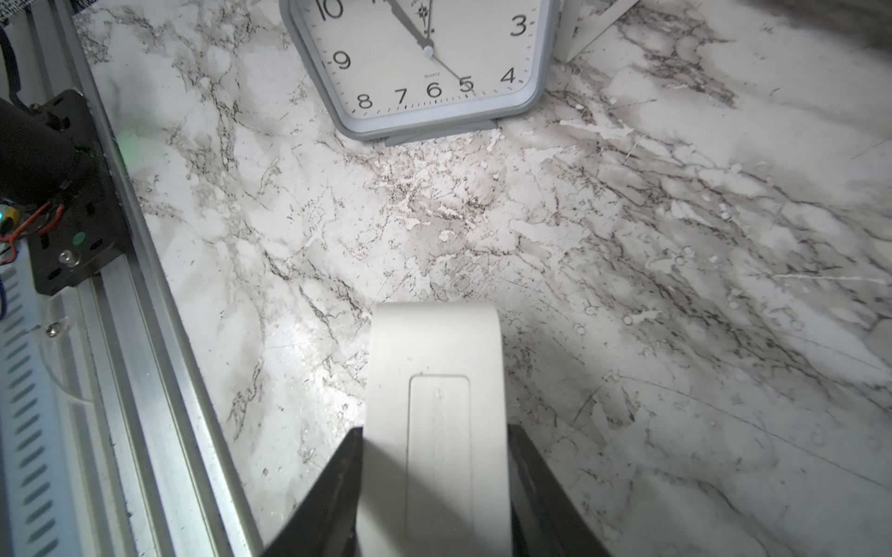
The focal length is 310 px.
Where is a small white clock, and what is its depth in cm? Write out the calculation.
Pixel: (419, 68)
Edges: (308, 71), (547, 71)
Apparent size = 547 - 308 = 239 px
Actual size ~ 15.4 cm
Distance = focal length * actual size / apparent size = 310 * 15.4 / 239 = 20.0 cm
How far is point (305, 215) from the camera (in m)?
0.235
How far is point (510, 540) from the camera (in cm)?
7.7
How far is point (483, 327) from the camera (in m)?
0.093
